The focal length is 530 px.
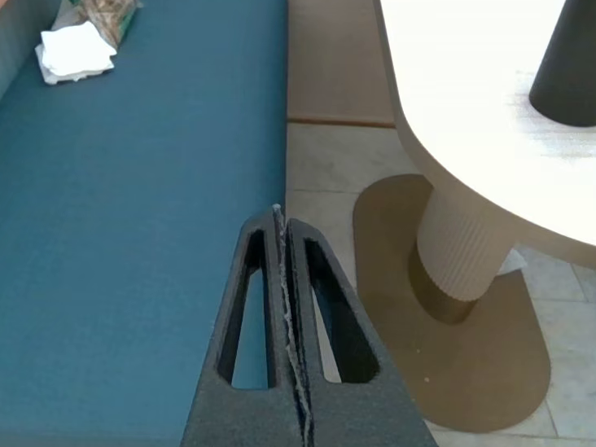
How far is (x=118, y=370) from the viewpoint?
59.0 cm

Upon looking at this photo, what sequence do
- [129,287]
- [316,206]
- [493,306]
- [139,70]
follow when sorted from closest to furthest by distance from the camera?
[129,287]
[139,70]
[493,306]
[316,206]

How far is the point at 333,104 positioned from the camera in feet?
5.918

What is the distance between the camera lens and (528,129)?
0.448 meters

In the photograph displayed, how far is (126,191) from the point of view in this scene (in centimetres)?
80.0

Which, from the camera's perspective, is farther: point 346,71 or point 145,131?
point 346,71

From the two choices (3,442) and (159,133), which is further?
(159,133)

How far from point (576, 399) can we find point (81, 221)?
1085 mm

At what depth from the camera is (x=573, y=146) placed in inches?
17.16

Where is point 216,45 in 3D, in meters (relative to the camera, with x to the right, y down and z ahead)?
(-0.176, -0.387, 1.143)

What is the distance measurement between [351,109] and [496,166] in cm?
145.1

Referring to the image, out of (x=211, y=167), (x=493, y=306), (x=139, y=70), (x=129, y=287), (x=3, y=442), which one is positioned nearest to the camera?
(x=3, y=442)

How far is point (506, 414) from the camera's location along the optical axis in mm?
1122

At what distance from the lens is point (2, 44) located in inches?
37.93

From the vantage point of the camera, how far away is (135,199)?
0.789 meters

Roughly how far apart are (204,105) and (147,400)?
0.584m

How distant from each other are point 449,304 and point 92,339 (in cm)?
83.1

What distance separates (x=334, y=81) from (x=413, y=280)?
751mm

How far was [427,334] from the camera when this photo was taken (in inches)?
48.42

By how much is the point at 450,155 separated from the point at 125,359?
0.426 meters

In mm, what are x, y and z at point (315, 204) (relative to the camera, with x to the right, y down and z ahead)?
(49, -54, 1553)

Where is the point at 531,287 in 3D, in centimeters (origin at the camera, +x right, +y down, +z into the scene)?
(58.0, 16.3, 138.6)

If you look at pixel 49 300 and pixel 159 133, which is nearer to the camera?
pixel 49 300
